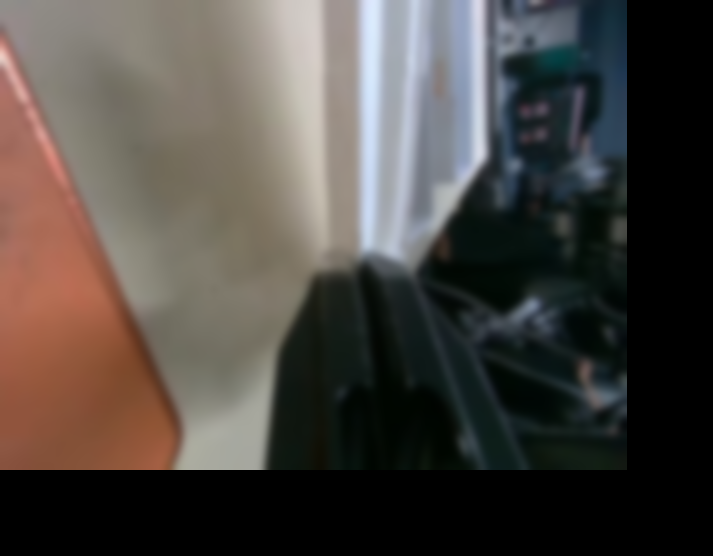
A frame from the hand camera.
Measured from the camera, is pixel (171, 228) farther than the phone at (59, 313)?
Yes

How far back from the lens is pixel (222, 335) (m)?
0.153 m

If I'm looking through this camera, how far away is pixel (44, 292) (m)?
0.091 m

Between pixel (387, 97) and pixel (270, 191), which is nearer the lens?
Pixel (387, 97)

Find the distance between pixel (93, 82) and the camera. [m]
0.107 m

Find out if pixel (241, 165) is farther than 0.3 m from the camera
No

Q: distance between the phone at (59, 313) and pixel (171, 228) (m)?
0.045 m

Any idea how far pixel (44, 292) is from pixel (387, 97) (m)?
0.101 m

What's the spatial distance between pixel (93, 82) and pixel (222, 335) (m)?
0.098 m

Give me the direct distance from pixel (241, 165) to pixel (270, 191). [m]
0.020 m

